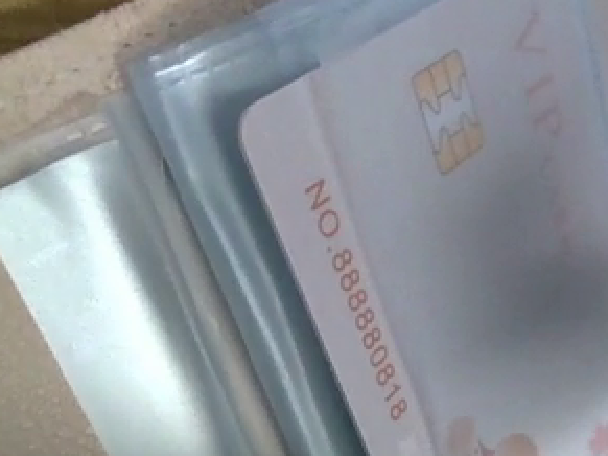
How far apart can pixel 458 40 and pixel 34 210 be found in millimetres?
50

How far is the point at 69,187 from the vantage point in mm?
70

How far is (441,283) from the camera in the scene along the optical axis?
0.295ft

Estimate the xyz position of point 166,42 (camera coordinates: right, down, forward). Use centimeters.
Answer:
(-1.2, -1.7, 7.8)

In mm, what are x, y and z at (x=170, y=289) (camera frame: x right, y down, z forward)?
(-12, 6, 76)

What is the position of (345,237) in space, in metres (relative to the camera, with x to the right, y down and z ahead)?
(0.004, 0.001, 0.081)

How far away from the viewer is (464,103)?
0.092 metres

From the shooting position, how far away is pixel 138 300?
2.91 inches

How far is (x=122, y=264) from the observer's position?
73 millimetres

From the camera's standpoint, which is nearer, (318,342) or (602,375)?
(318,342)

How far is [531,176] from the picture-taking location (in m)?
0.100

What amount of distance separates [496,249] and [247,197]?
0.034 m

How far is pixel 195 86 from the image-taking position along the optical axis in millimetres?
74

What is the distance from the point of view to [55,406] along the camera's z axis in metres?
0.070

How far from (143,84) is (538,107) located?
0.166ft

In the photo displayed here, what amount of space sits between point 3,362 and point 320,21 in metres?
0.043

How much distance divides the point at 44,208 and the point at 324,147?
0.026 meters

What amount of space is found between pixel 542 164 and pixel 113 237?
0.055 m

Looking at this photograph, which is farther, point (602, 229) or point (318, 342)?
point (602, 229)

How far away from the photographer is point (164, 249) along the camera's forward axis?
75 mm

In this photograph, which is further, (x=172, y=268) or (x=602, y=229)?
(x=602, y=229)
